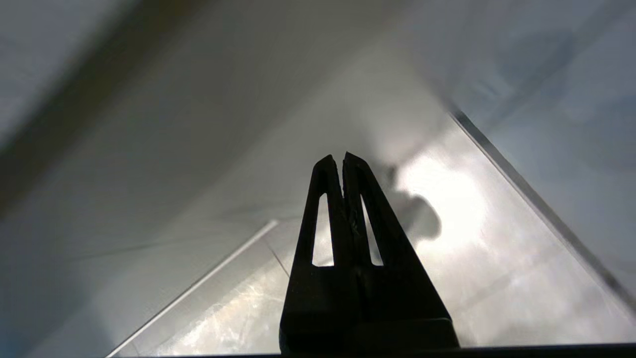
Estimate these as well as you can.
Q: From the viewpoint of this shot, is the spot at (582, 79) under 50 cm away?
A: Yes.
